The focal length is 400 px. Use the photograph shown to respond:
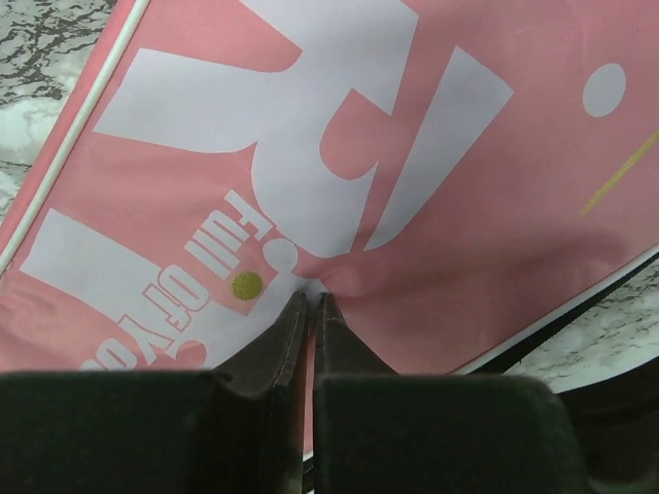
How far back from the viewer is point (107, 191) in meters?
0.14

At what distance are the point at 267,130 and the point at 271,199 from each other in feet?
0.08

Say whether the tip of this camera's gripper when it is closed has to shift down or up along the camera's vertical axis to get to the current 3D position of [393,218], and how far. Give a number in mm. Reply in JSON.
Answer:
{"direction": "up", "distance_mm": 30}

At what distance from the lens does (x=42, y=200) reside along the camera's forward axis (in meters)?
0.14

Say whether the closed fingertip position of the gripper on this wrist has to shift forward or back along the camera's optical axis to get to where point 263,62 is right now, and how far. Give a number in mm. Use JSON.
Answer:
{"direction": "back", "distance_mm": 20}

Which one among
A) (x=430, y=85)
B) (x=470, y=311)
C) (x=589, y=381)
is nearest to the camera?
(x=430, y=85)

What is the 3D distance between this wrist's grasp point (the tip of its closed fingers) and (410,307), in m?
0.04

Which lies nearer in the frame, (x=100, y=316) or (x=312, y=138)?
(x=312, y=138)

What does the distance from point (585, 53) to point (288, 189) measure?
0.353ft

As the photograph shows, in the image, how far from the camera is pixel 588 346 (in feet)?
0.64

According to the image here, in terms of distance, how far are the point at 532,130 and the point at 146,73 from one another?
5.05 inches

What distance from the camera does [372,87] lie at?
133mm

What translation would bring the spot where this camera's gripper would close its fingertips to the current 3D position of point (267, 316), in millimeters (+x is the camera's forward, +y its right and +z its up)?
(6, -19, -6)

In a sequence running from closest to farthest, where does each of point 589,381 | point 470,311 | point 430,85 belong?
point 430,85 → point 470,311 → point 589,381

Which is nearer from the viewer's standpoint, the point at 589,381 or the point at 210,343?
the point at 210,343

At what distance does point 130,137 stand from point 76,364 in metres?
0.10

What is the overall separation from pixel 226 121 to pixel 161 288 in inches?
2.64

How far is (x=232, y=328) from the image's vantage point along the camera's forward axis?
0.515 feet

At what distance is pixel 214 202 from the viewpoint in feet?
0.47

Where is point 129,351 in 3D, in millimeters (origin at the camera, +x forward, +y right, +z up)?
(161, -82, -40)

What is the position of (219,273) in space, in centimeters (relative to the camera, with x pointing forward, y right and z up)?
(15.0, -4.2, -0.8)

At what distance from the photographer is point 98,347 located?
16.1 centimetres

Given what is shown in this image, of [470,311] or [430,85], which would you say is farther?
[470,311]

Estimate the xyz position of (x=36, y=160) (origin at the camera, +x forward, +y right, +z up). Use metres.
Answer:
(0.139, -0.103, 0.032)

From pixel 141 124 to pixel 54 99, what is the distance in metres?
0.03

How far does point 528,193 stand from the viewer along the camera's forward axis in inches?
5.44

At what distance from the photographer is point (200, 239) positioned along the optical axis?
147mm
